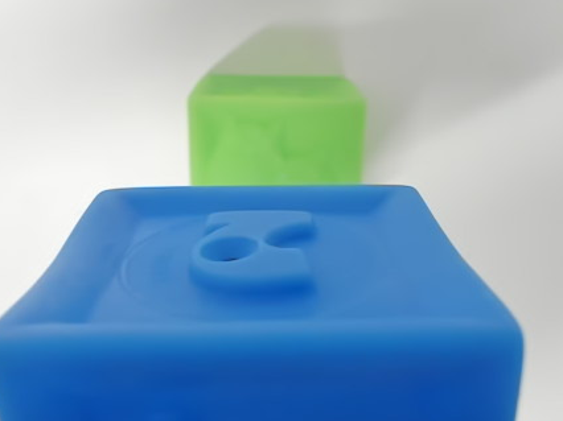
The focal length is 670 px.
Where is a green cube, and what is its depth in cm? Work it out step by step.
Position in the image: (262, 129)
Edge pixels: (190, 129), (362, 129)
Apparent size = 362 - 190 = 172 px
Physical size: about 5.3 cm
Distance = focal length * physical size / apparent size = 670 * 5.3 / 172 = 20.6 cm
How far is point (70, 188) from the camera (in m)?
0.264
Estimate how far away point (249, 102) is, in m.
0.203
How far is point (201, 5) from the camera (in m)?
0.242
